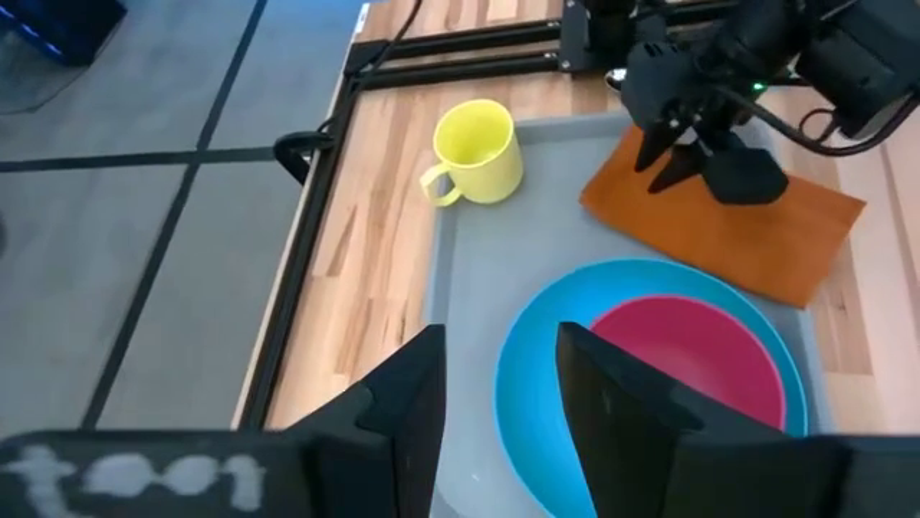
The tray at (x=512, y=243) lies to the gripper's right.
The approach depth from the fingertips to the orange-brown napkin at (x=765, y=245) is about 12.8 inches.
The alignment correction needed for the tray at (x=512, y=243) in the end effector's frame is 1.7 inches to the right and 4.0 inches down.
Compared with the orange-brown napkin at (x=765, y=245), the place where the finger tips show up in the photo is lower.
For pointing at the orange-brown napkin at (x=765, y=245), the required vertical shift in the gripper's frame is down.
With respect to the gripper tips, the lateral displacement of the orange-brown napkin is 10.9 inches to the right.
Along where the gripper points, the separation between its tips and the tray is 15.9 inches.
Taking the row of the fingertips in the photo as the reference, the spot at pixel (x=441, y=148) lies above it.
